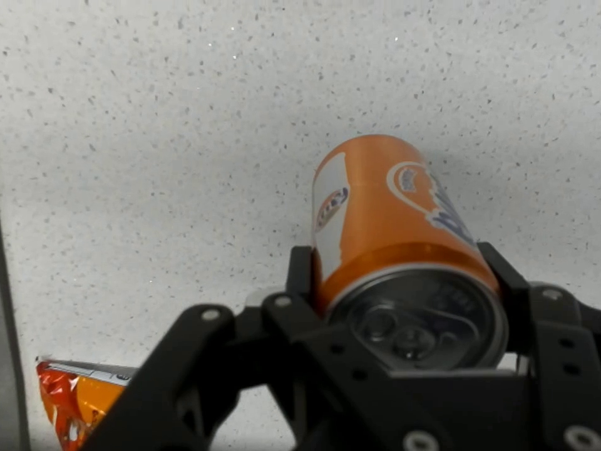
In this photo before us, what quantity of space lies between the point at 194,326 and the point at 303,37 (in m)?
0.190

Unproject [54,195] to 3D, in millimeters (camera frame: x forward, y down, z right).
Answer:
(288, -19, -154)

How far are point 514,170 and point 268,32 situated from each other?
179 millimetres

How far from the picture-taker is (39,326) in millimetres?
339

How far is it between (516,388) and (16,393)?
39.9cm

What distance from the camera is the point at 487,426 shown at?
0.080m

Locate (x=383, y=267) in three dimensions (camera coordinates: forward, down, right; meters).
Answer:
(0.127, 0.012, 0.023)

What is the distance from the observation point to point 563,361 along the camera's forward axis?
0.286ft

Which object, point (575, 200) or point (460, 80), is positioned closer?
point (460, 80)

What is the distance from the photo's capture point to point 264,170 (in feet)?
0.943

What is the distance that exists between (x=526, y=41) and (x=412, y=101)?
2.76 inches

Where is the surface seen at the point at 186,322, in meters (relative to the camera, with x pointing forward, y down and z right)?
(0.114, 0.024, -0.028)

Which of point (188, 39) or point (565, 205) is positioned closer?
point (188, 39)

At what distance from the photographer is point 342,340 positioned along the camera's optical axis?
9.5 centimetres

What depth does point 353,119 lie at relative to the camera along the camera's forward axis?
0.274 m

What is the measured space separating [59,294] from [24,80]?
0.149m

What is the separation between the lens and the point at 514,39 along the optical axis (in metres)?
0.256

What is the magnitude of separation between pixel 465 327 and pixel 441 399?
51 mm

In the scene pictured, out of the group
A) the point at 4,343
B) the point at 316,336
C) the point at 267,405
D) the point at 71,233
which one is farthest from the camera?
the point at 267,405

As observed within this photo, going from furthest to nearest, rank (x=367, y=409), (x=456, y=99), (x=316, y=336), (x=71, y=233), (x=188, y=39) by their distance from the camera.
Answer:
(x=71, y=233), (x=456, y=99), (x=188, y=39), (x=316, y=336), (x=367, y=409)

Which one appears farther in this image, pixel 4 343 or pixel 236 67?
pixel 4 343

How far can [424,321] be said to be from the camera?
0.134 meters

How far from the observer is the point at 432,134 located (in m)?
0.282
